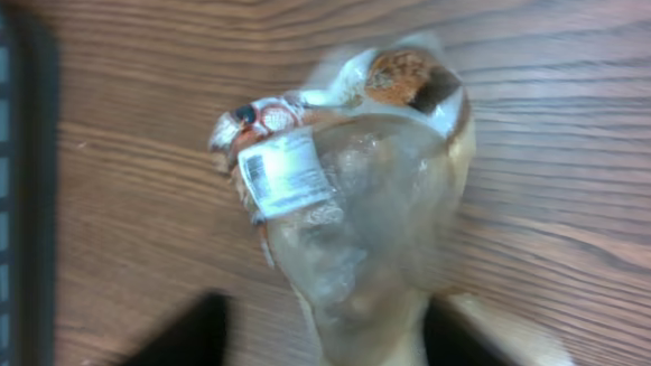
Which is more close to camera, point (350, 100) or point (137, 298)? Answer in a sentence. Comparing how far point (350, 100) and point (137, 298) are from the camera, the nearer is point (350, 100).
Compute the depth of point (165, 223) in camera coordinates. Answer in a sentence. The z-distance from the camera to point (165, 223) is 10.3 inches.
Find the depth of point (519, 353). Answer in a sentence. Along the camera's viewing axis, point (519, 353) is 8.3 inches out.
How far away does point (406, 359) sit from the point where this was shot? Answer in a sentence. From where the picture was taken, point (406, 359) is about 8.5 inches away.
How far away from the viewer does point (3, 91) sit? Answer in a sentence. Relative to the camera, point (3, 91) sits at a depth of 8.7 inches.
How far is point (24, 138) from where the picture was taken? Answer in a sentence. From the viewpoint of this photo, point (24, 138) is 9.5 inches away.
